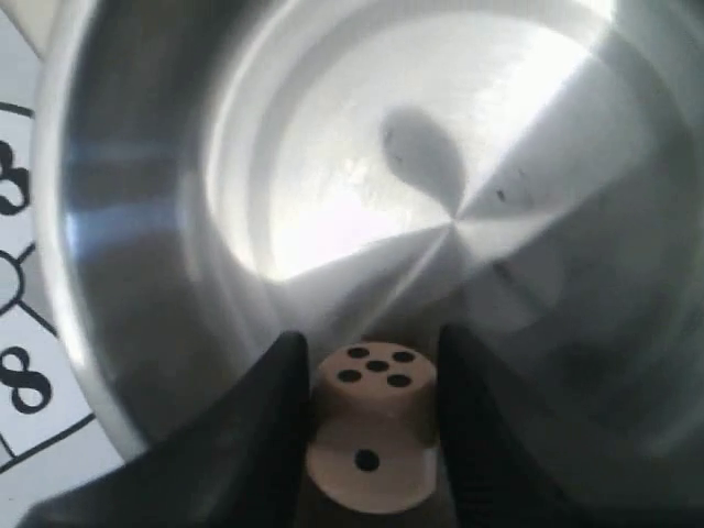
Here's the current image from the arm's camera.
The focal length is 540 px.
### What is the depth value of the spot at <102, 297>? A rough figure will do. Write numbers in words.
Thirteen centimetres.

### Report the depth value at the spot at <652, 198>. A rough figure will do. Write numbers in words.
Thirteen centimetres.

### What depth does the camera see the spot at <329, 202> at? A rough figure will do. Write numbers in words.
Fifteen centimetres.

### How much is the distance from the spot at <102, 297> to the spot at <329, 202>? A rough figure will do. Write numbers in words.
Six centimetres.

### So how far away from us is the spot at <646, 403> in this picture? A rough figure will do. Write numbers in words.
Fourteen centimetres.

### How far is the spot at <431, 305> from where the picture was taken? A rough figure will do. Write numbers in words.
Fifteen centimetres.

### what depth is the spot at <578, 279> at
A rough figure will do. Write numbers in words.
Fourteen centimetres.

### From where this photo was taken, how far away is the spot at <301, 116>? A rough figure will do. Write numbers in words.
Fifteen centimetres.

